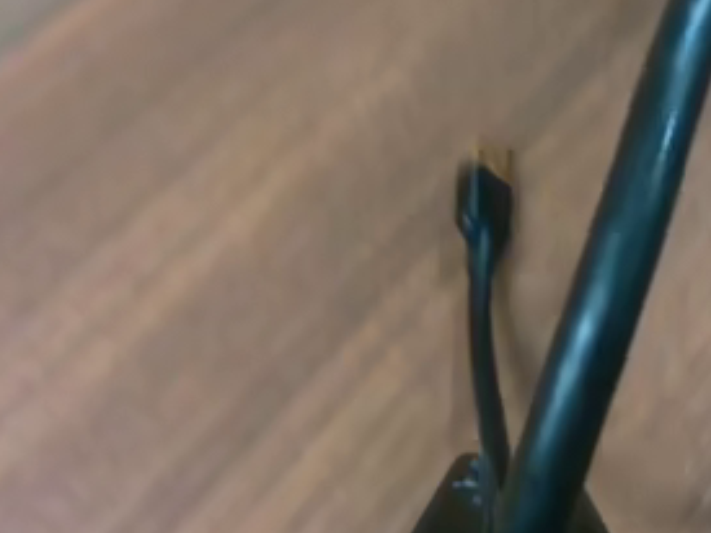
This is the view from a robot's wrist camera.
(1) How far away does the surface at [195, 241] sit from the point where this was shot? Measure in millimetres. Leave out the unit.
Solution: 254
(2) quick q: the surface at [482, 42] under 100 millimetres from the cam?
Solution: No.
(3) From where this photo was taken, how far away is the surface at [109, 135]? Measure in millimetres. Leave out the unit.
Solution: 302
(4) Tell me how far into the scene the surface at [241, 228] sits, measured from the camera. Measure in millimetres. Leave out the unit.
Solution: 249
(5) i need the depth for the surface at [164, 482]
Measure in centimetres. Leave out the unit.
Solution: 20.9
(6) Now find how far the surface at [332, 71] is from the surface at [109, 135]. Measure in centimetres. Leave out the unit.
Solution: 8.0
